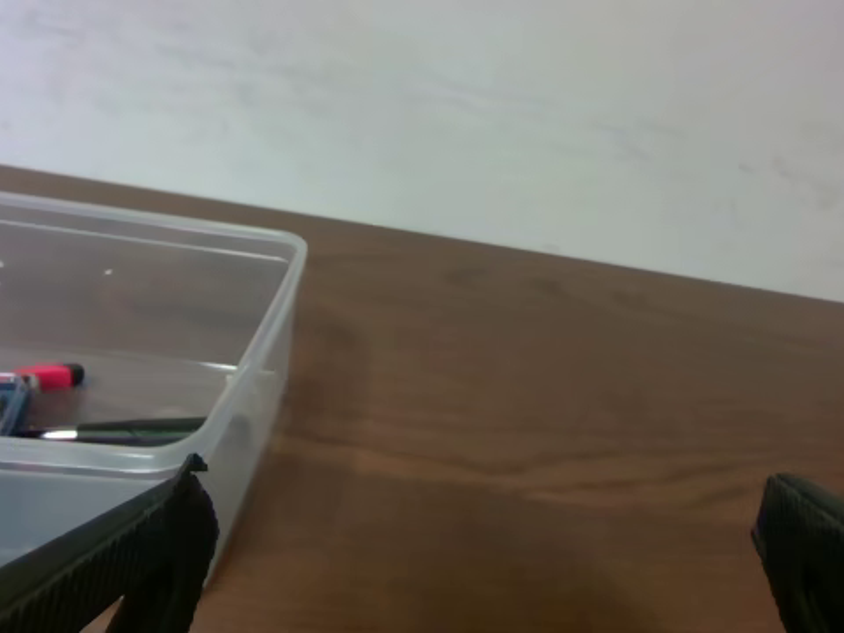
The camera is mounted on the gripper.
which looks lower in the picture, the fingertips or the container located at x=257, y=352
the fingertips
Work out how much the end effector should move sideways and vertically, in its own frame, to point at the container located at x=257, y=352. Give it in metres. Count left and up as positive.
0.096, -0.045
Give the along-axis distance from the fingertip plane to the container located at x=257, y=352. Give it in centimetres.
14.3
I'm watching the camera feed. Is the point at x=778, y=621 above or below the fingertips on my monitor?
below
